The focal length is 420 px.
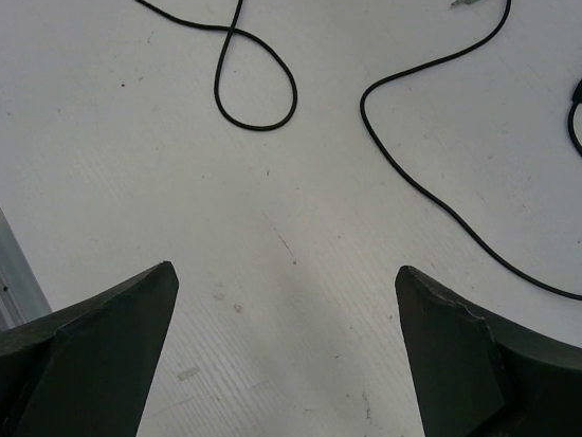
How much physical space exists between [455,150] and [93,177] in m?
0.260

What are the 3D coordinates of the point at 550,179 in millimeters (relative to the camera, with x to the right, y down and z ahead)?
(182, -27, 283)

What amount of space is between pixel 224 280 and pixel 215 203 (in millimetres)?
55

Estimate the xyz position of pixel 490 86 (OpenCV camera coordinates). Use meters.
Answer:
(0.148, -0.098, 0.303)

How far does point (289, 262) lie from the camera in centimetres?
27.8

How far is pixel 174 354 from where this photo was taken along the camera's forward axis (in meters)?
0.266

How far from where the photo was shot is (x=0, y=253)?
0.291 m

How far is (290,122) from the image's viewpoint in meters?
0.304

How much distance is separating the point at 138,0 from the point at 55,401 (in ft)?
1.123

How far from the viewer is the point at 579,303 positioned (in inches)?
10.27

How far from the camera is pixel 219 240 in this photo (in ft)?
0.933

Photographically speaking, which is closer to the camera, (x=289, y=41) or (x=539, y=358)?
(x=539, y=358)

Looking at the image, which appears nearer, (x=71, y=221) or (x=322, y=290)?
(x=322, y=290)

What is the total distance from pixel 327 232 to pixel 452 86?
0.145 metres

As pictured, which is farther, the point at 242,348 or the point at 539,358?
the point at 242,348

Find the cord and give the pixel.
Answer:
(473, 234)

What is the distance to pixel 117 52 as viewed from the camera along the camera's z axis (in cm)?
32.8

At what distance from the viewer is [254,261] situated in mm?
279
